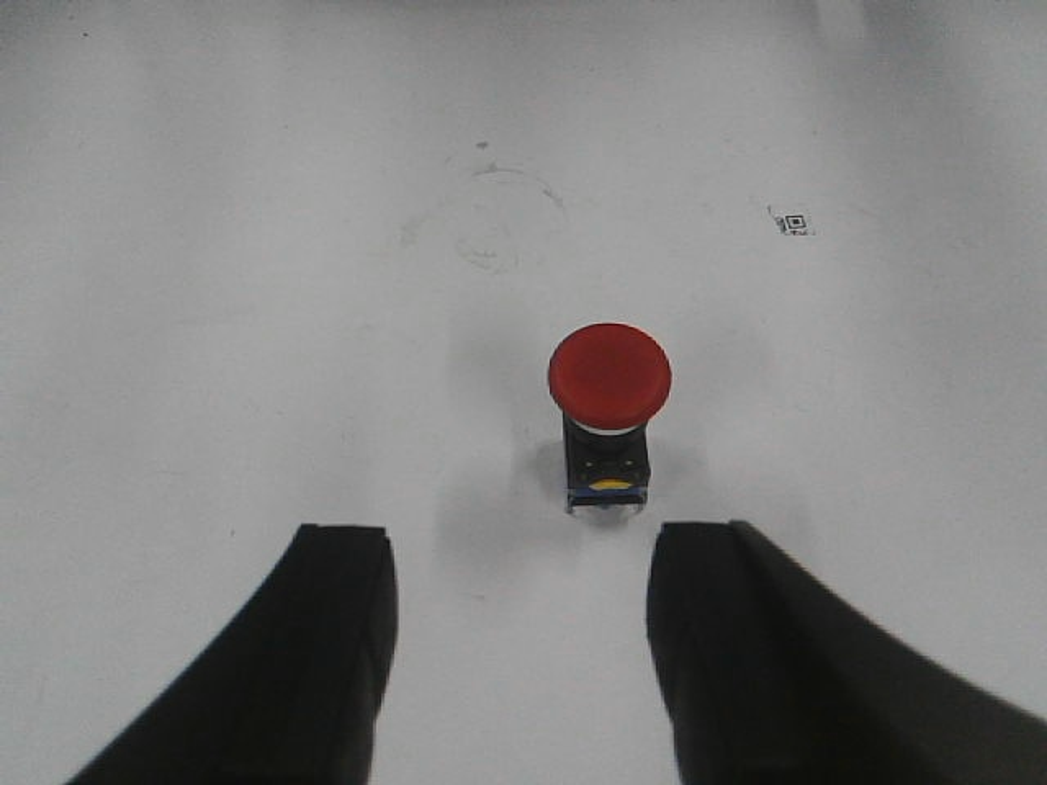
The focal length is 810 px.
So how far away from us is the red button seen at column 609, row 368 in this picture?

roughly 25.1 centimeters

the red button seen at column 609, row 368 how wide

roughly 3.7 centimeters

